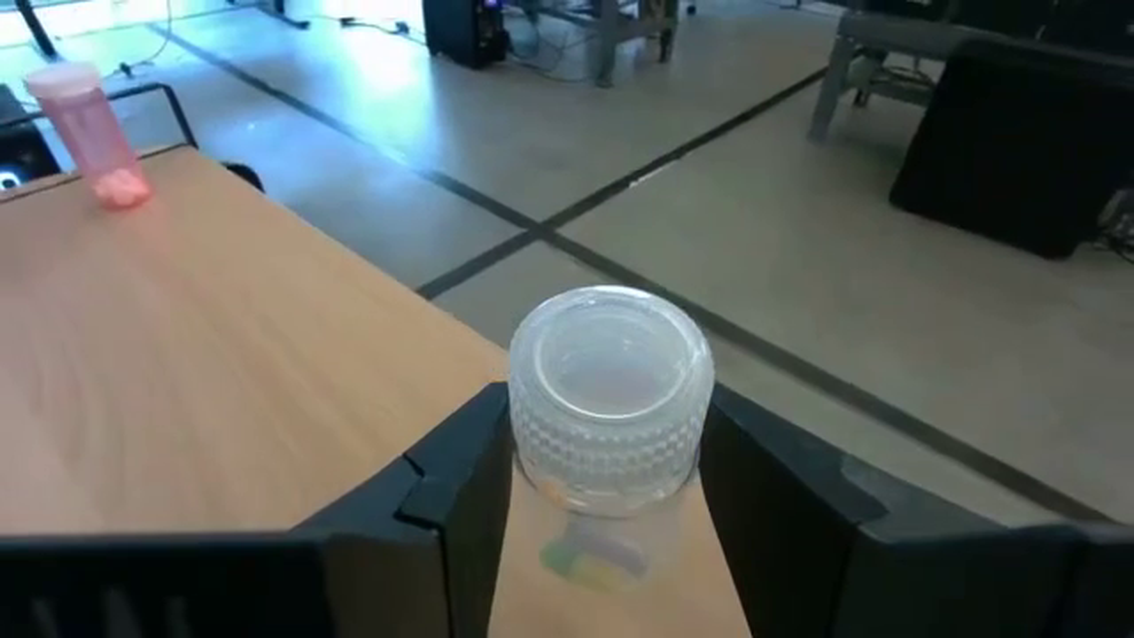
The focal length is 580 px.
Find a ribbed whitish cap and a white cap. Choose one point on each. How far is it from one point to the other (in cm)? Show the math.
Ribbed whitish cap: at (612, 357), depth: about 7.8 cm
White cap: at (64, 78), depth: about 23.8 cm
Gap across the image: about 24.0 cm
Depth gap = 23.8 - 7.8 = 16.0 cm
Total distance = sqrt(gap across the image^2 + depth gap^2) = sqrt(24.0^2 + 16.0^2) = 28.8 cm
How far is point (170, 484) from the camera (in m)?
0.160
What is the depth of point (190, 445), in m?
0.170
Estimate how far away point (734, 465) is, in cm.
8.7
